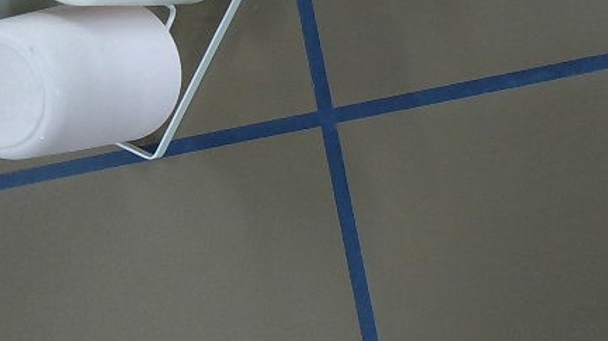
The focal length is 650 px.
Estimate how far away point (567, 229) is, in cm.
41.4
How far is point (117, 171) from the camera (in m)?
0.423
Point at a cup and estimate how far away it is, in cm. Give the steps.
Pixel: (61, 79)
Edge pixels: (52, 8), (74, 149)
Apparent size = √((74 − 52)² + (149 − 8)²) = 143 px
Actual size ≈ 6.2 cm
Distance from the camera = focal length × actual size ÷ apparent size = 650 × 6.2 ÷ 143 = 28.2 cm
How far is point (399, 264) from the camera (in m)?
0.417
